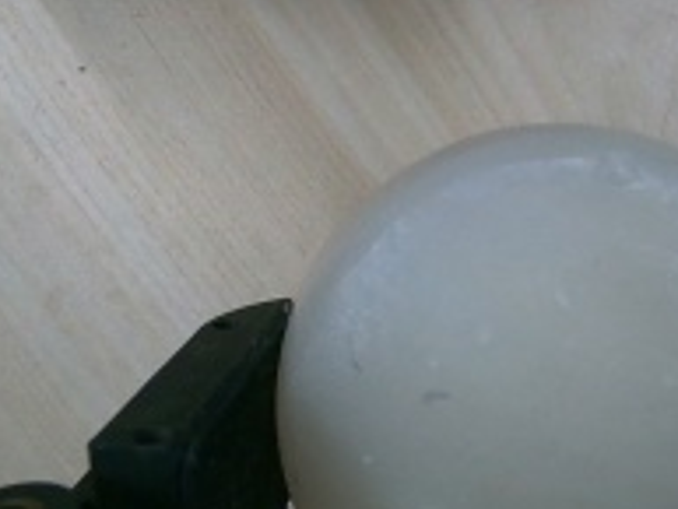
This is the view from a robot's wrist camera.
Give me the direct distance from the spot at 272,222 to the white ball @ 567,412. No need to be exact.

10 centimetres

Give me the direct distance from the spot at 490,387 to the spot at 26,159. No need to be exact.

13 centimetres

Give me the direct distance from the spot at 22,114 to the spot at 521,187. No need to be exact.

13 centimetres

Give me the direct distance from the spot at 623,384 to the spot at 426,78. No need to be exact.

10 centimetres

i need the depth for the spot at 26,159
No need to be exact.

18 centimetres

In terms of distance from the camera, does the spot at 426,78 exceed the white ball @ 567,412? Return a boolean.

true

